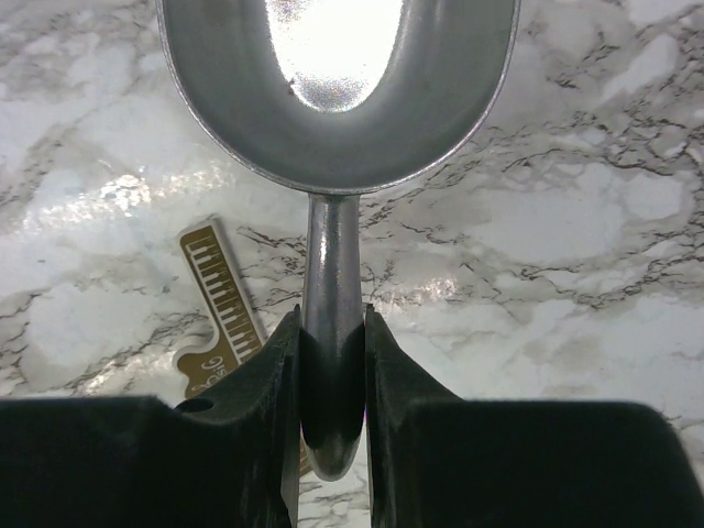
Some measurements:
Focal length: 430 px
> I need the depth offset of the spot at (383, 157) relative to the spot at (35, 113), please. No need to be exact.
Depth difference is -65 millimetres.
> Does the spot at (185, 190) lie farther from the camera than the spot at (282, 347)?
Yes
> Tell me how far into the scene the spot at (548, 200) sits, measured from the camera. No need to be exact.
It's about 217 millimetres away.
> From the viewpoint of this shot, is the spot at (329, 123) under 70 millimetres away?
No
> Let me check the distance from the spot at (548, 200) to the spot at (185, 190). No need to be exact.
Roughly 179 millimetres.
